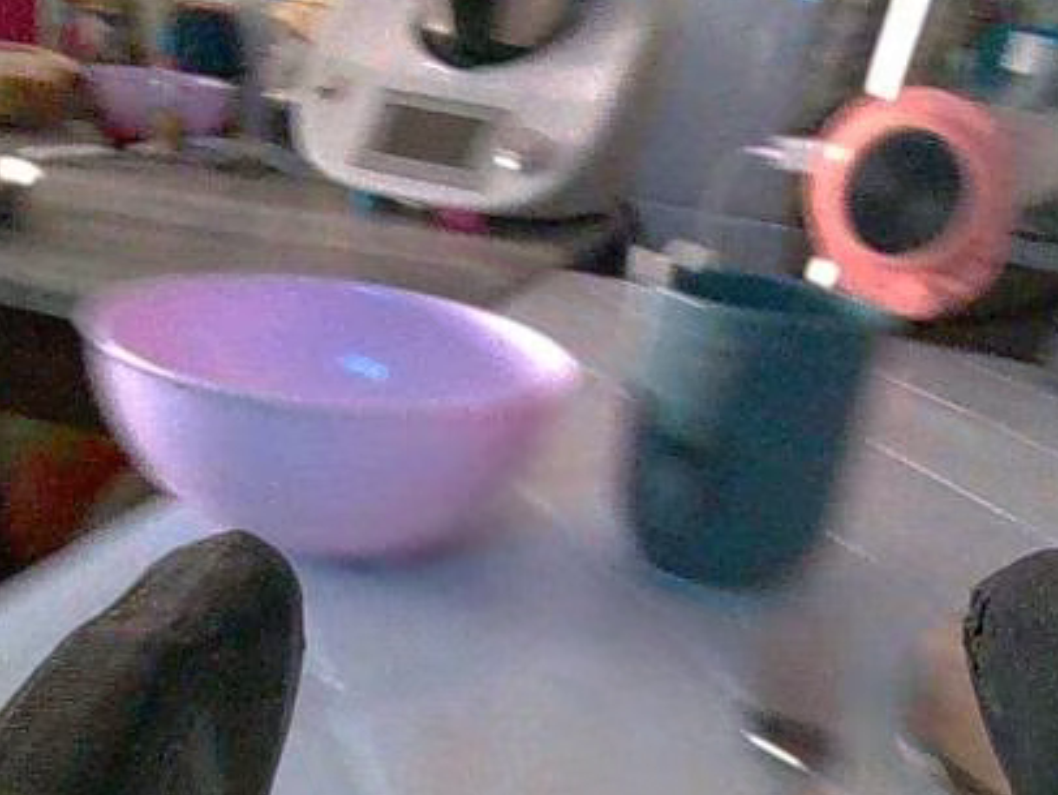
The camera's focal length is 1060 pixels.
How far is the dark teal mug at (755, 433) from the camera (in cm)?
32.4
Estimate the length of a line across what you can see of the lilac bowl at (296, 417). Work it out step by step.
Real size ≈ 12.5 cm
Edges: (105, 417), (553, 417)
Apparent size = 553 − 105 = 448 px
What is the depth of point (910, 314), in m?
0.745
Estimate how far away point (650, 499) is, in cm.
34.0
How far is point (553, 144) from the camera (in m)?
0.849
